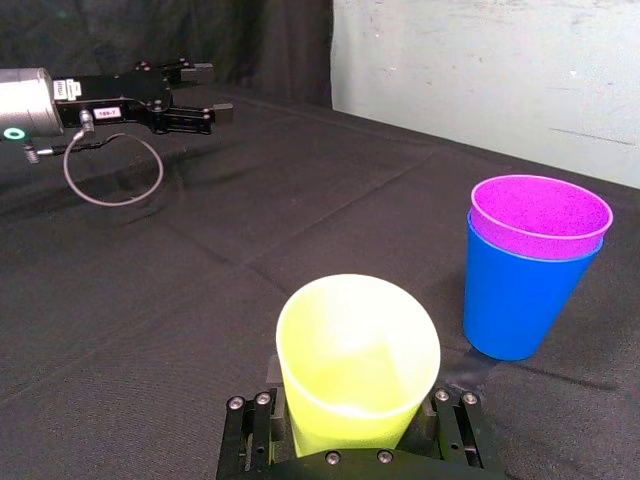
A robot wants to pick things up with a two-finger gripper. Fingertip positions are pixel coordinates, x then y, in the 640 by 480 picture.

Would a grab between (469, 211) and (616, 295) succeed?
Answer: Yes

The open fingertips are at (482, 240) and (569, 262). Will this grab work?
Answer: No

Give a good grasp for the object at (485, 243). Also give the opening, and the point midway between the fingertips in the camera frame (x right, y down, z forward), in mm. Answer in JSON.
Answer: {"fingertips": [[445, 231], [617, 274]], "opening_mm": 85, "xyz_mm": [106, 3, 208]}

